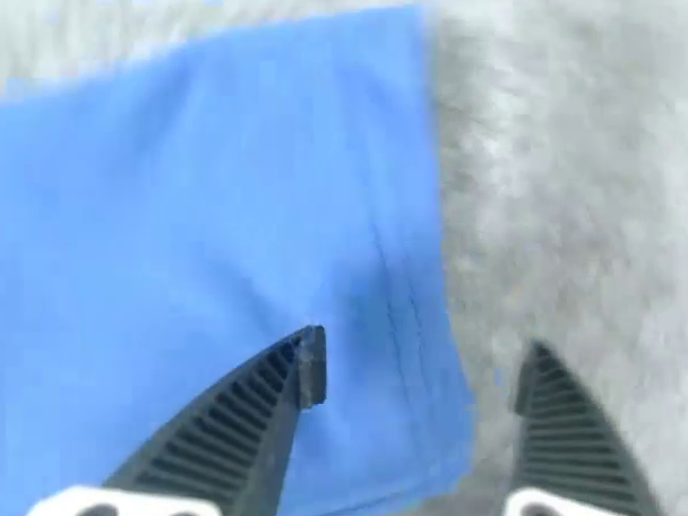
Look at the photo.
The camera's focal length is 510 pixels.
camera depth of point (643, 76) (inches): 7.4
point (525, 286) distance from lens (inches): 7.6
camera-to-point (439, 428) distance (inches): 7.6
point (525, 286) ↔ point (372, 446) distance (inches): 3.2
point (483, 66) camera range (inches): 7.2
